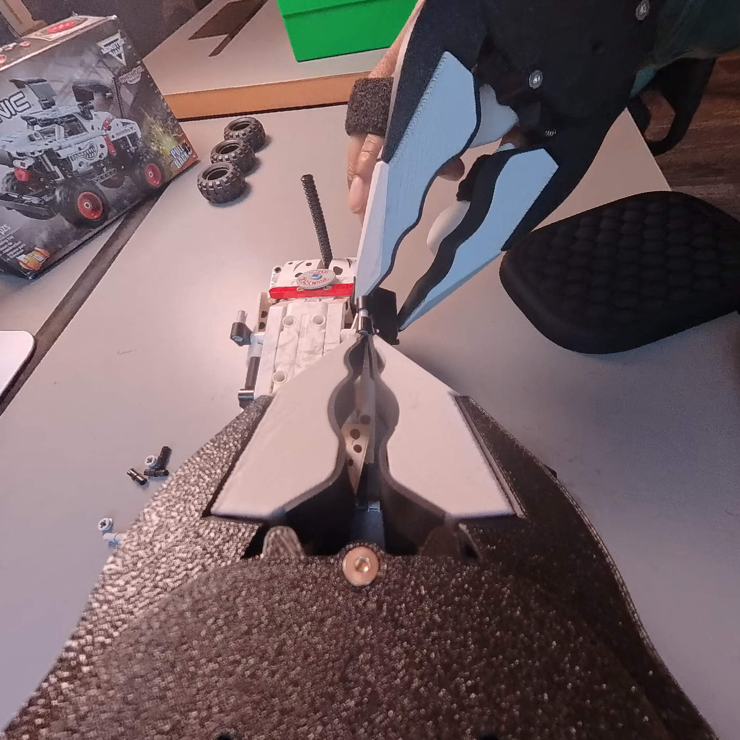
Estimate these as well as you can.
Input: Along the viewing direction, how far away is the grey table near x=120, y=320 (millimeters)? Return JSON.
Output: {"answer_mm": 308}
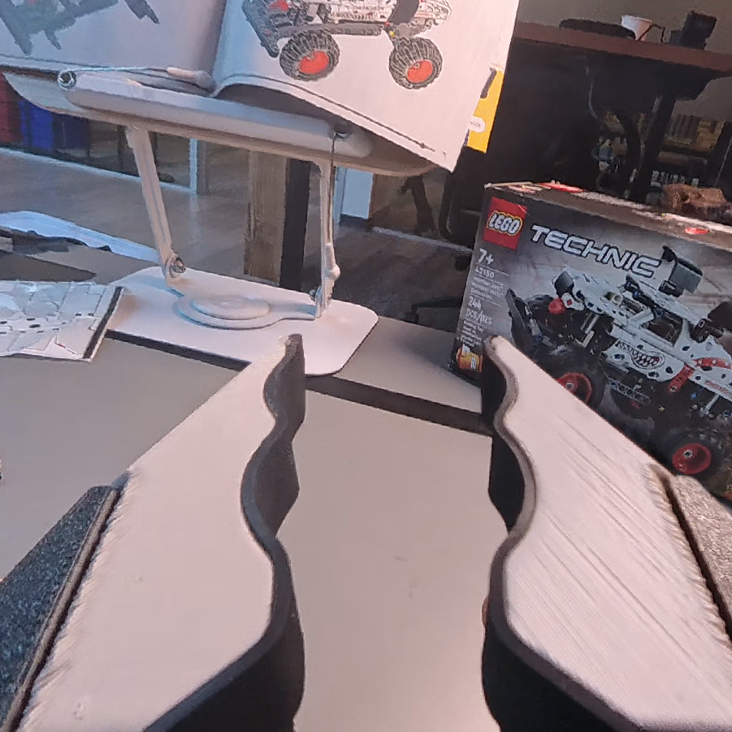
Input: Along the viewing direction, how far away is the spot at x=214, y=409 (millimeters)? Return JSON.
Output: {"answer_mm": 110}
